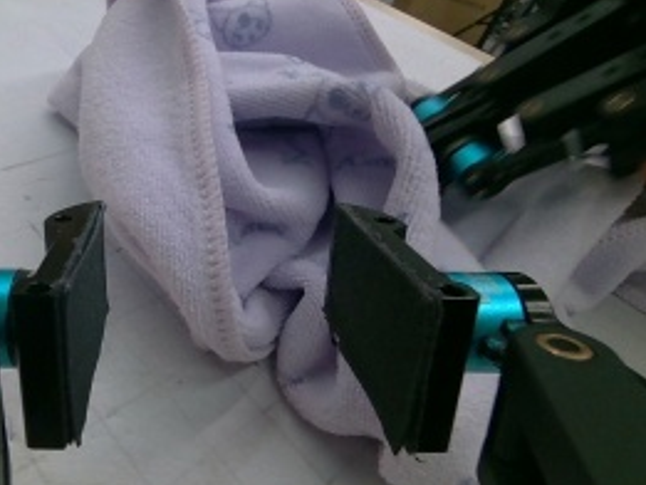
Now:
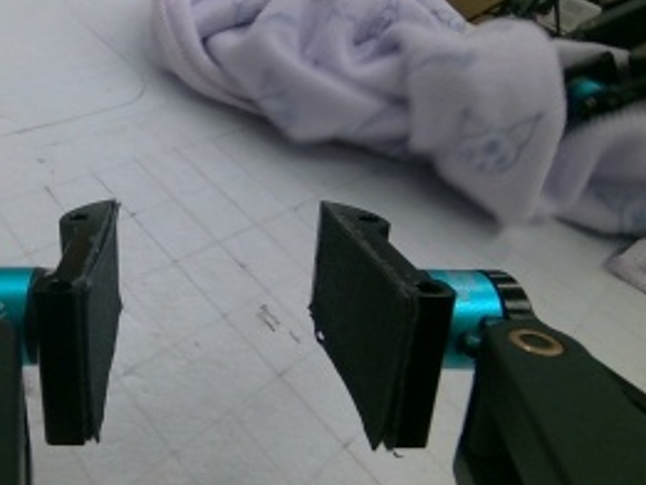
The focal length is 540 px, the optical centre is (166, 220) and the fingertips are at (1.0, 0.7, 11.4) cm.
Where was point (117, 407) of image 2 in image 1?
[102, 449]
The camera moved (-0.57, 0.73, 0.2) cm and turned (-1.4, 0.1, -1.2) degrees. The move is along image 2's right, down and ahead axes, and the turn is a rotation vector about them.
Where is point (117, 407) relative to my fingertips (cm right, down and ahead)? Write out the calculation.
Match in image 1: (102, 449)
Lens distortion: small
With the camera's turn undone = (102, 449) rotated by (1.4, -0.1, 1.2) degrees = (97, 432)
Shift in y = 432 - 407 = 25 px
Pixels from centre = 432 - 220 = 212 px
Depth = (focal length * move down - pixels from centre * move ahead) / shift = (540 * 0.73 - 212 * 0.2) / 25 = (394.2 - 42.4) / 25 = 351.8 / 25 = 14.1 cm
Right of the camera = (x - centre x) * depth / focal length = (117 - 166) * 14.1 / 540 = -1.3 cm
Down from the camera = (y - centre y) * depth / focal length = (407 - 220) * 14.1 / 540 = 4.9 cm
Offset = (right, down, depth) - fingertips = (-1.3, 4.9, 14.1) - (1.0, 0.7, 11.4) = (-2.3, 4.2, 2.7) cm
Would the fingertips close on that exact spot? no
